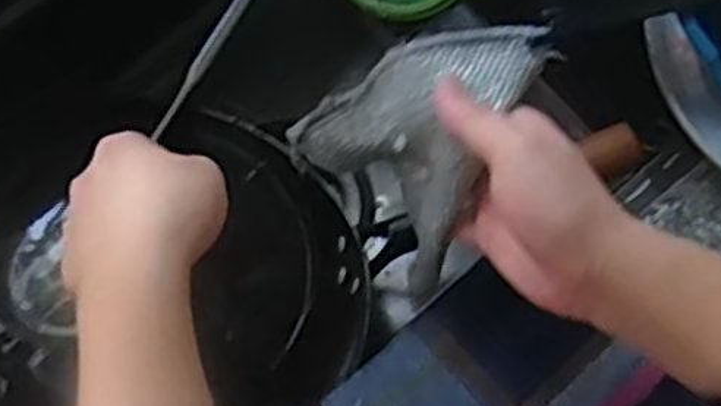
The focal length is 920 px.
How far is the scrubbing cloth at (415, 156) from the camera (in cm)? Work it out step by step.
Opposite edges: (549, 28), (413, 295)
Physical span ≈ 14.5 cm
Span in pixels = √((549 - 413)² + (295 - 28)²) = 300 px
Distance = focal length · physical span / span in pixels = 920 · 14.5 / 300 = 44.5 cm
